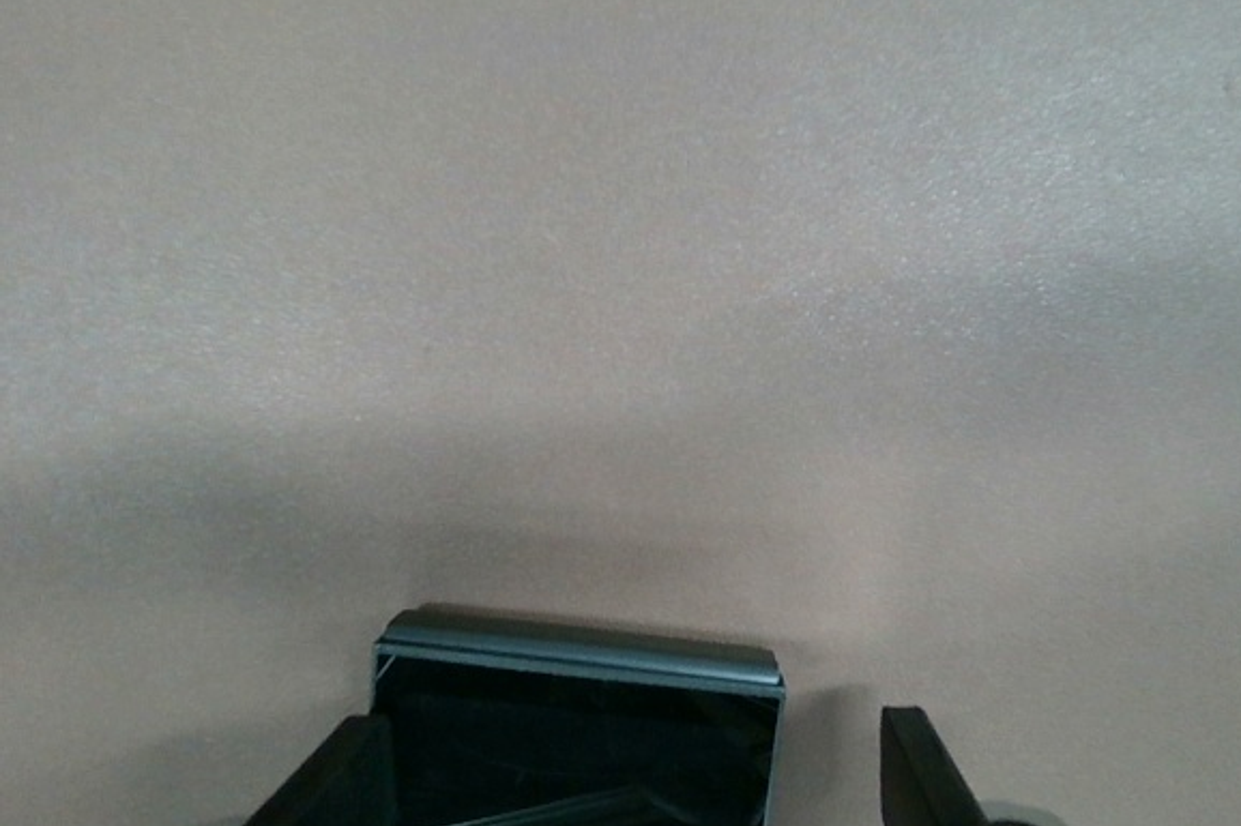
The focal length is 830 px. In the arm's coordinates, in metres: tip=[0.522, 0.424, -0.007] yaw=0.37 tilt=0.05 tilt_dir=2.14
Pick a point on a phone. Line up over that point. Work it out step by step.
Phone: at (576, 775)
Going straight down, the gripper lands at: (637, 726)
Gap right in the image: about -0.009 m
Gap up in the image: about 0.000 m
Image right, in the arm's axes = (cos(yaw), sin(yaw)) = (cos(0.37), sin(0.37)) = (0.932, 0.362)
Image up, in the arm's axes = (-sin(yaw), cos(yaw)) = (-0.362, 0.932)
Move = gap right * image right + gap up * image up = -0.009 * (0.932, 0.362) + 0.000 * (-0.362, 0.932) = (-0.008, -0.003) m
Target = tip + move = (0.522, 0.424) + (-0.008, -0.003) = (0.514, 0.421) m
Length of the move = sqrt((-0.008)^2 + (-0.003)^2) = 0.009 m
Lined up before the move (within 0.02 m)? 0.009 < 0.02, so yes
